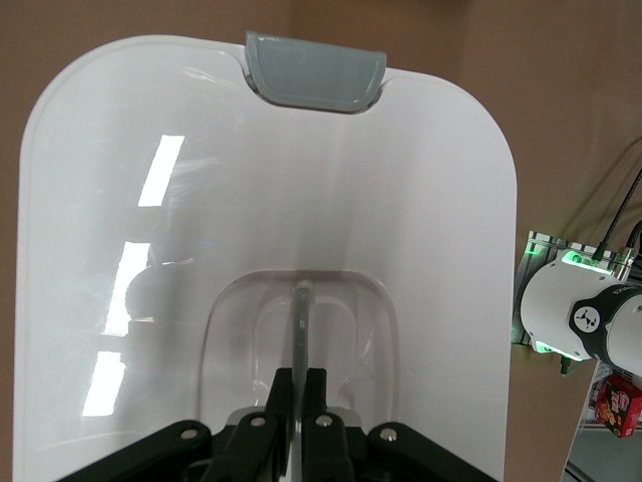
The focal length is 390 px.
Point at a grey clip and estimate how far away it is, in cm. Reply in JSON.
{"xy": [304, 74], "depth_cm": 16.9}
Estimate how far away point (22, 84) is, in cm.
39.5
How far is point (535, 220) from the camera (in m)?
0.648
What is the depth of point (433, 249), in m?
0.197
